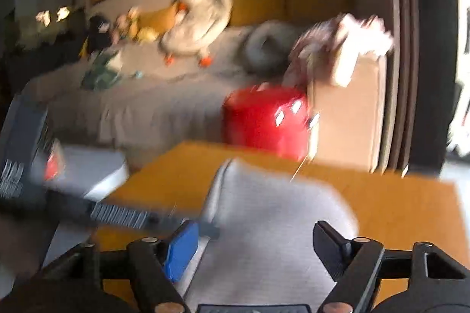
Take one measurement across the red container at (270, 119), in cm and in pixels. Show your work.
Real size ≈ 22.6 cm
Edge pixels: (223, 117), (308, 125)
Size in pixels = √((308 − 223)² + (125 − 117)²) = 85 px
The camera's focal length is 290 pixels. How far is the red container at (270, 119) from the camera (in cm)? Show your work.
Distance = focal length × real size ÷ size in pixels = 290 × 22.6 ÷ 85 = 77.1 cm
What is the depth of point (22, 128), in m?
0.15
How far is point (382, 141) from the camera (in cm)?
102.4
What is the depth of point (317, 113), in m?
0.90
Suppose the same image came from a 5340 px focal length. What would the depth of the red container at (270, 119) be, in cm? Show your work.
Distance = focal length × real size ÷ size in pixels = 5340 × 22.6 ÷ 85 = 1419.8 cm
